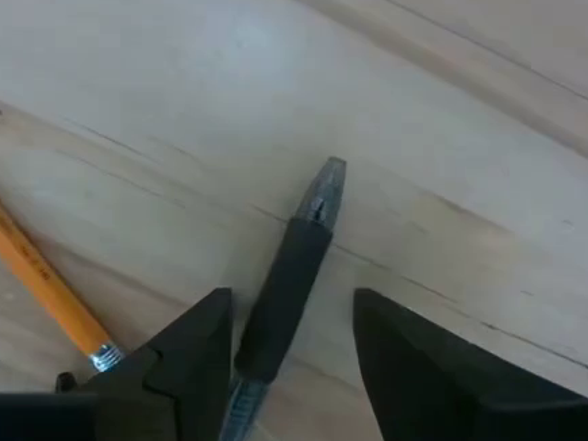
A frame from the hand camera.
How far does the camera sit from the dark pen at (283,287)?
Answer:
Approx. 10.1 cm.
How far does the camera sit from the spot at pixel (538,179)?
Answer:
Approx. 10.8 cm.
How far does the camera sit from the spot at pixel (106,330)?
Answer:
Approx. 10.6 cm.
How far does the camera sit from the spot at pixel (73,382)?
Answer:
Approx. 10.4 cm.
How far does the camera sit from the spot at pixel (265,231)?
Answer:
Approx. 10.6 cm.
How far does the camera sit from the spot at pixel (14,134)?
Answer:
Approx. 9.9 cm.
If I'm looking through this camera, how far away is the spot at pixel (454,410)?
Answer:
Approx. 6.5 cm.
Please verify whether the lens is less than 30 cm from the spot at pixel (353,261). (yes/no)
Answer:
Yes.
